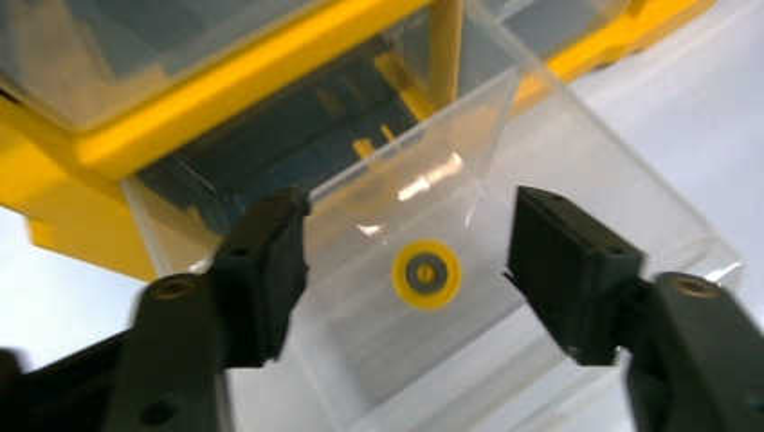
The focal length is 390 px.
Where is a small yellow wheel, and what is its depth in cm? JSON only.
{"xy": [426, 265], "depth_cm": 17.4}
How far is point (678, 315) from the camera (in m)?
0.059
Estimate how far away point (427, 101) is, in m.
0.193
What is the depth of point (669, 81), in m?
0.220
